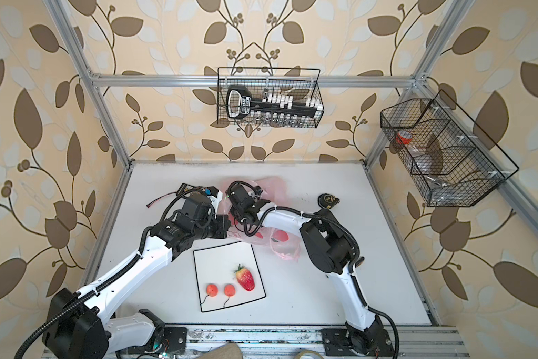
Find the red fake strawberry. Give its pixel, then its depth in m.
(245, 279), 0.828 m
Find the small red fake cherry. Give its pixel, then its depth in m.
(229, 289), 0.815 m
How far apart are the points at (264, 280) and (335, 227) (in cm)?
37.4
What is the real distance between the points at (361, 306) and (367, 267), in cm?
30.7
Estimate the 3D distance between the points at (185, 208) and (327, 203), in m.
0.665
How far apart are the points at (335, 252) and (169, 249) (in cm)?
37.9
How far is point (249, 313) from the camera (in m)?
0.808
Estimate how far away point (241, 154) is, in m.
1.241
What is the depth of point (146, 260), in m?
0.502
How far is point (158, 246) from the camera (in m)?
0.531
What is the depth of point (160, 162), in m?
1.242
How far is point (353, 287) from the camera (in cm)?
60.9
